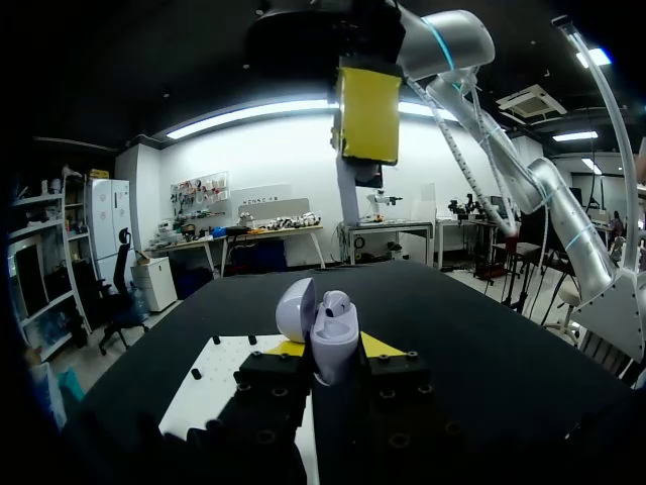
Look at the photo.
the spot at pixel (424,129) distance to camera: 294 cm.
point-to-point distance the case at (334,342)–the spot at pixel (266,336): 23 cm.
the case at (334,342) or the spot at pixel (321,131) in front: The case at (334,342).
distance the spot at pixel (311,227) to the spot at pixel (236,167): 161 cm.
